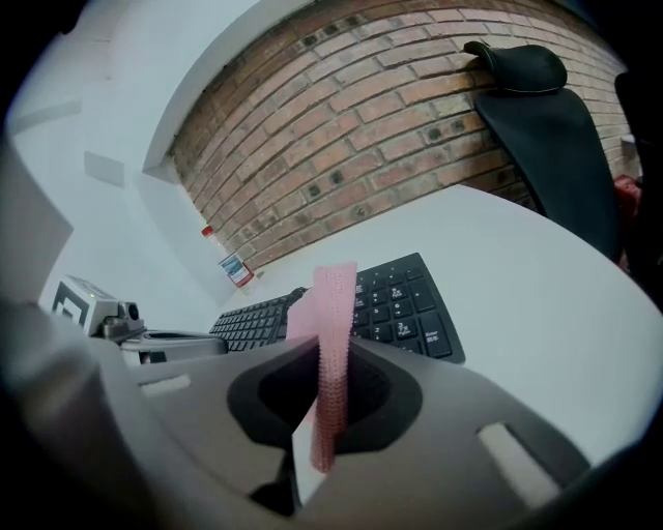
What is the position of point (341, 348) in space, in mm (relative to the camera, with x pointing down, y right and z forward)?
(50, 5, 82)

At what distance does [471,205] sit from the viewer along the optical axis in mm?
229

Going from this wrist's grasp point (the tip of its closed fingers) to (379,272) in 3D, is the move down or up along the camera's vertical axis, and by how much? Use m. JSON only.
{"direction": "up", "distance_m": 0.039}

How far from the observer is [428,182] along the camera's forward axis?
364 millimetres

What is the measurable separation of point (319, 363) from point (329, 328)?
0.96 inches

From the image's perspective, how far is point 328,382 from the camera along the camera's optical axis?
7.9 centimetres

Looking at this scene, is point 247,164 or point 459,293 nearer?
point 459,293

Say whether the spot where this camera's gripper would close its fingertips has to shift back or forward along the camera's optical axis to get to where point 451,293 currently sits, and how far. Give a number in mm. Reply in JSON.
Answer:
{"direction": "forward", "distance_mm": 26}

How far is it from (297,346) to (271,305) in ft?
0.61

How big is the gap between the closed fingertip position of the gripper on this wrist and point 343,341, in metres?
0.03

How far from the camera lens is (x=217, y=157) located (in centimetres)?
43.1

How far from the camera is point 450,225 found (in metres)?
0.22

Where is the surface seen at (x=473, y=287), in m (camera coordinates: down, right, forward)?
(0.026, 0.139, 0.122)

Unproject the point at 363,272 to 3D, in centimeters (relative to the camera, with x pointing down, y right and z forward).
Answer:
(1.5, 3.8, 19.2)

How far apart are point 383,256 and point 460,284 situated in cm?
13.0

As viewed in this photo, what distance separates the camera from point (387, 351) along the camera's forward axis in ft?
0.23

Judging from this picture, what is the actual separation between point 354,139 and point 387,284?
0.40 meters

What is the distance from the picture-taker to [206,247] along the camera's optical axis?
58.1 centimetres

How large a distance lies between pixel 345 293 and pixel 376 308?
55mm

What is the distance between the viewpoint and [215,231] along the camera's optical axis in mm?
603

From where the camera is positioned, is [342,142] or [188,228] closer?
[342,142]

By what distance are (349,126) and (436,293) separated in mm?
438

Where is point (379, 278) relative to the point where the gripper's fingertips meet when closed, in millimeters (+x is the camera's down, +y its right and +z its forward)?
(-33, 58, 59)

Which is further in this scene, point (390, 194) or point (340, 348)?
point (390, 194)

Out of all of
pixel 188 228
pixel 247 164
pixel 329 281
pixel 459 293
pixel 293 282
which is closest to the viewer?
pixel 329 281

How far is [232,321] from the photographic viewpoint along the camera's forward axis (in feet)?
0.87

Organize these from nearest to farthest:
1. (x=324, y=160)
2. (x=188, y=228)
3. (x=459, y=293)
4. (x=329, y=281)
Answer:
(x=329, y=281) → (x=459, y=293) → (x=324, y=160) → (x=188, y=228)
